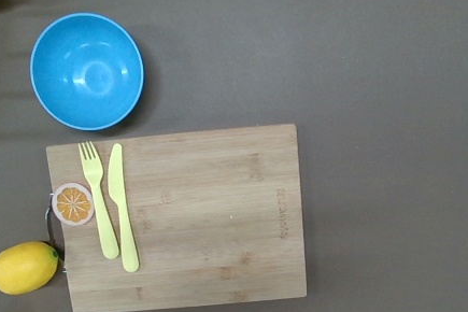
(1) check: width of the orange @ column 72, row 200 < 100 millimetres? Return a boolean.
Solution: true
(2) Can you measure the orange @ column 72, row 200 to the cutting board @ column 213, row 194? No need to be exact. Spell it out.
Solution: one hundred eighty-nine millimetres
